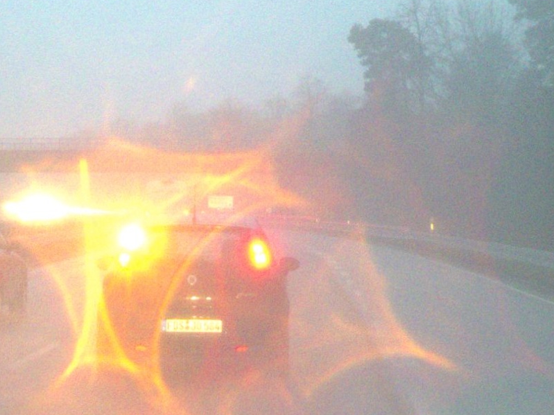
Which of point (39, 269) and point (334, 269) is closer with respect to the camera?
point (334, 269)

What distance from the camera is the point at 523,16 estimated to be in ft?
142

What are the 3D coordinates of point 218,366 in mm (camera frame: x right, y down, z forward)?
(-465, 1265, 19018)

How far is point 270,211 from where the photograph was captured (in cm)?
1906

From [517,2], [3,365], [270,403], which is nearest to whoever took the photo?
[270,403]

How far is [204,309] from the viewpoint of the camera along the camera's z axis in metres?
19.1

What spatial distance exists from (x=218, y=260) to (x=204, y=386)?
1.01m

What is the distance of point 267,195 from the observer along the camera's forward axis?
62.6ft

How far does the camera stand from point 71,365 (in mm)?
19073

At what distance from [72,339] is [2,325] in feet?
30.9

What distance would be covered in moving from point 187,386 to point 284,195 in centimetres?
171

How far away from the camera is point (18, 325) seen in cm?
2818

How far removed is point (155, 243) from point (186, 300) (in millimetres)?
520

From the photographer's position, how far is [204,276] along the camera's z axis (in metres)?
19.1

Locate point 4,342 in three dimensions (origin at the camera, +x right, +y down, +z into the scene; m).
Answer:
(-3.24, 1.59, 28.21)

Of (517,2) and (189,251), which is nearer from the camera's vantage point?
(189,251)

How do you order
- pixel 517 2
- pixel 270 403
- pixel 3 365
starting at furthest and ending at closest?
pixel 517 2 → pixel 3 365 → pixel 270 403

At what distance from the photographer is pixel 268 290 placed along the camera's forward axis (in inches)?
753

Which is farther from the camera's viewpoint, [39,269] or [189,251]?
[39,269]

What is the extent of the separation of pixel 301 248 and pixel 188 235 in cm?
92

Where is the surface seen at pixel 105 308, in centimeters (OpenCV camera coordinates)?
(-137, 80, 1908)

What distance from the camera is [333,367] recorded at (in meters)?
19.1

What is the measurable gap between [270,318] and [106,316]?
1.32 meters
